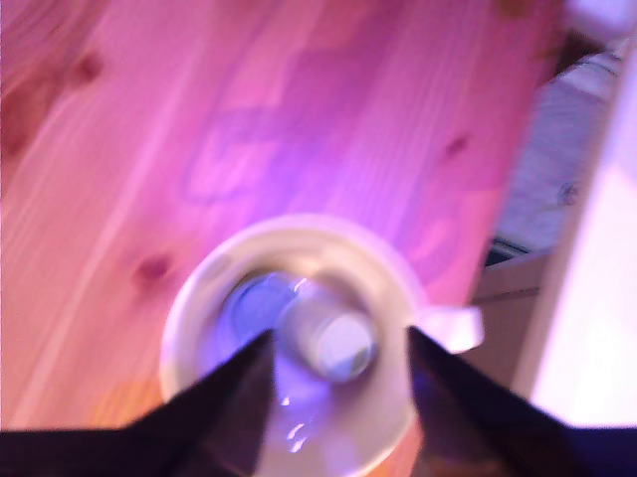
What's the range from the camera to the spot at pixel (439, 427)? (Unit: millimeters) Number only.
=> 103
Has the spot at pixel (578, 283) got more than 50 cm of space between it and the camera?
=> No.
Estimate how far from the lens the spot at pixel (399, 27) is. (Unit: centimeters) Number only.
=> 26.6
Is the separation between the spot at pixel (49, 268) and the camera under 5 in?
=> No.
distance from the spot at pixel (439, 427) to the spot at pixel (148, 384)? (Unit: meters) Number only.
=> 0.157
